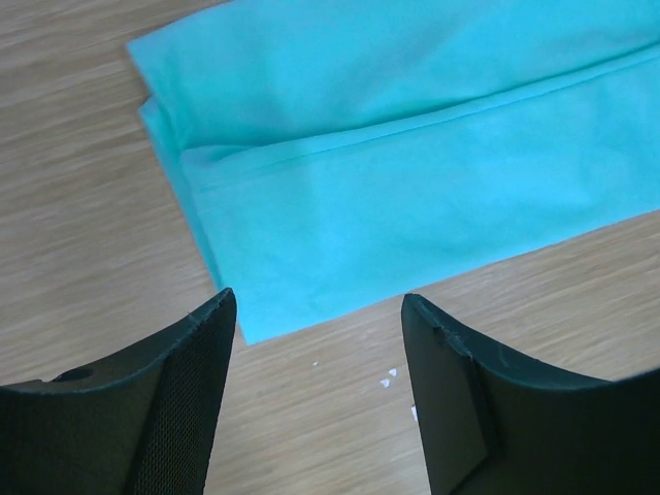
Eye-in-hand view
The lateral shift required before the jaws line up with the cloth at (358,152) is 0.022 meters to the right.
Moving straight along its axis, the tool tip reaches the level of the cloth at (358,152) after 0.137 meters.
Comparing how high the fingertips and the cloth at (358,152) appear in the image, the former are lower.
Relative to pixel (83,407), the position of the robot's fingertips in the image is higher.
